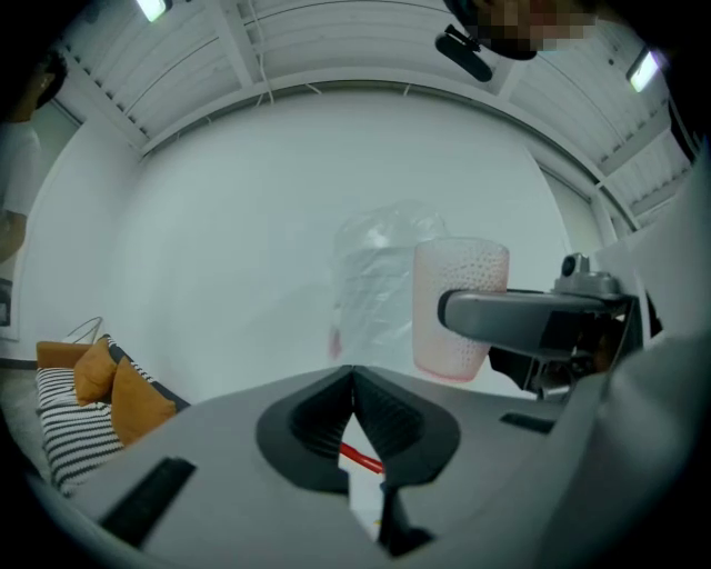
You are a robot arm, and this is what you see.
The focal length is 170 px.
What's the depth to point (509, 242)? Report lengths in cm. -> 27.8 cm
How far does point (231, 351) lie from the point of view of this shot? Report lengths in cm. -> 42.2 cm
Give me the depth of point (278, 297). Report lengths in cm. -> 39.5 cm
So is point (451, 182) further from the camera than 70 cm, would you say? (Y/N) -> N
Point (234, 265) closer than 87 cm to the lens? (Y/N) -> Y
